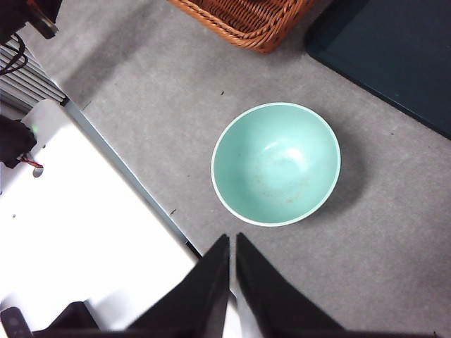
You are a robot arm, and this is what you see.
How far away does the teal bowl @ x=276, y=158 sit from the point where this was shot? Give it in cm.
Estimated at 35 cm.

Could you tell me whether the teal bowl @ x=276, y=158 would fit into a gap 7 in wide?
Yes.

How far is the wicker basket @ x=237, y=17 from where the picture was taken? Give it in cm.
Roughly 42 cm from the viewpoint.

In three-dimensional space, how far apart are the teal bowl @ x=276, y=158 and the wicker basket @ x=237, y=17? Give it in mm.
I get 203 mm.

